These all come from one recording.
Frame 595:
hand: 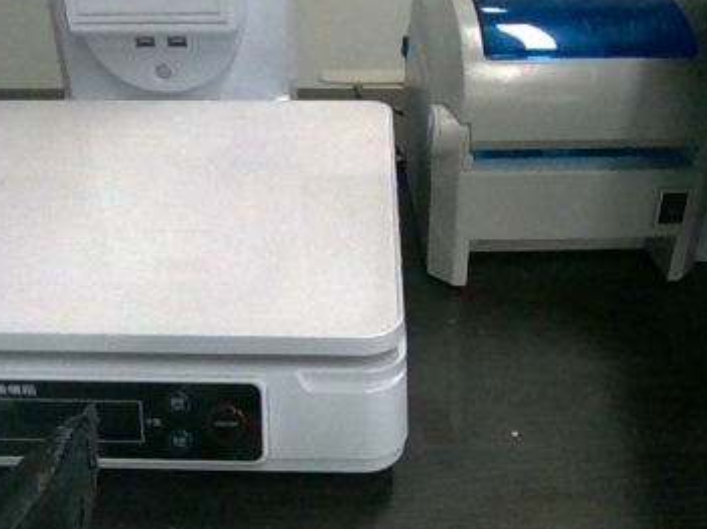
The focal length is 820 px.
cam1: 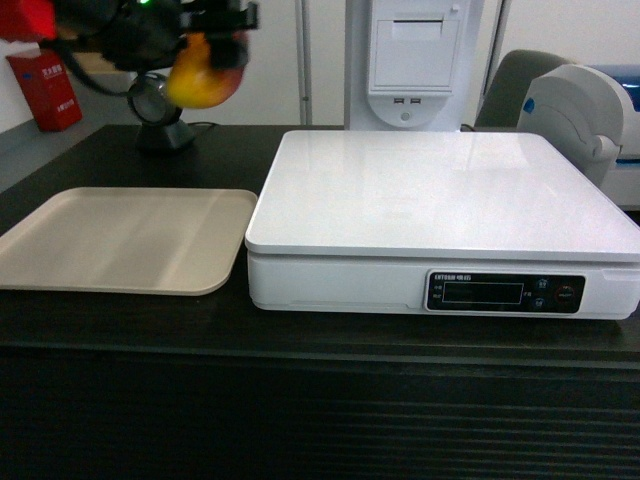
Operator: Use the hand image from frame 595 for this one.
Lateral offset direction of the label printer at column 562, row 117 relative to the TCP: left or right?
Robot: Right.
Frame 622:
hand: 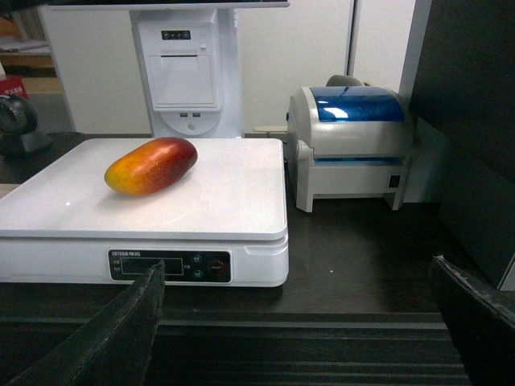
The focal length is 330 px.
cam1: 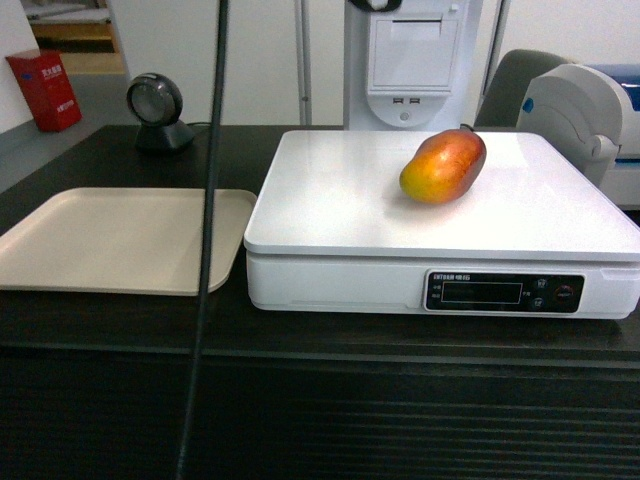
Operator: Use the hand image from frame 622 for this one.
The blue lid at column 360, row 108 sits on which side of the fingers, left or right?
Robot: Right.
